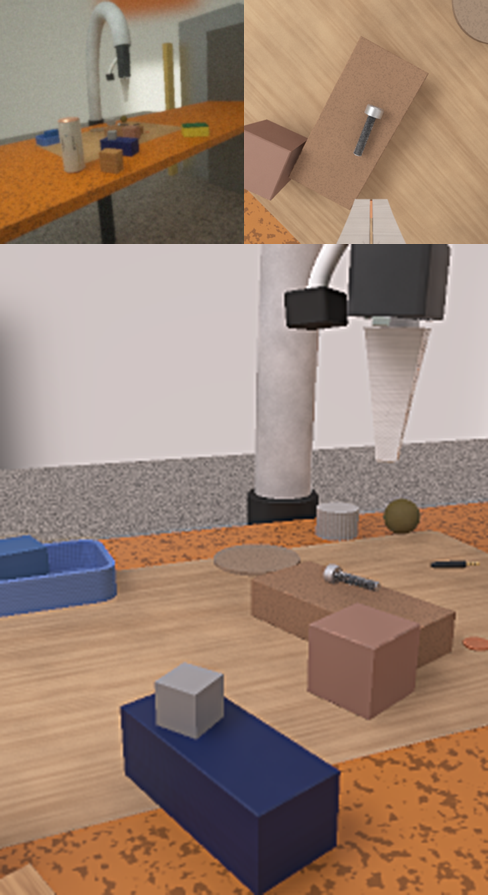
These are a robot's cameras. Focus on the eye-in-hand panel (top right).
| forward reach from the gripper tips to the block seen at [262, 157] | 8.5 centimeters. |
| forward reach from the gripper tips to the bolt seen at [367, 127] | 8.9 centimeters. |
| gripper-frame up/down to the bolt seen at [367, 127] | 2.2 centimeters up. |
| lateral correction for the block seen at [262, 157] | Left. |
